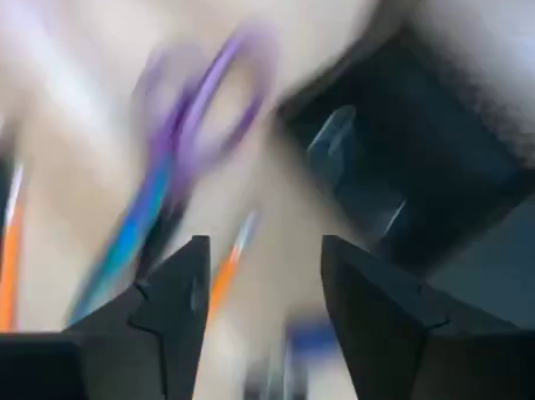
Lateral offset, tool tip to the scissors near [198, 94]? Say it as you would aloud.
Left: three centimetres.
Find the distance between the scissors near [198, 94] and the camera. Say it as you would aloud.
Twenty-two centimetres.
